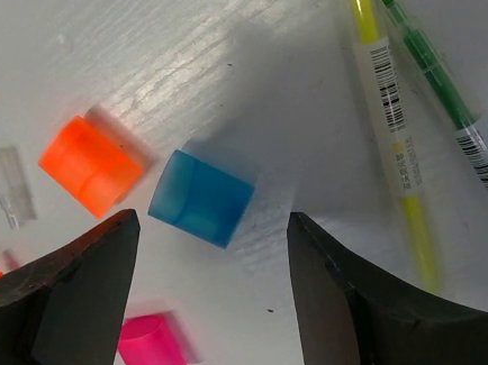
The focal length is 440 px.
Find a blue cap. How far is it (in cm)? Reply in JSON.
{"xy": [199, 199], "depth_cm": 15.2}
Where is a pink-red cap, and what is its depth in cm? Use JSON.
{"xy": [148, 349], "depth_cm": 18.5}
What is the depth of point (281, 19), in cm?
13.2
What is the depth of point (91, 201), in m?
0.157
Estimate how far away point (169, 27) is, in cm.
14.1
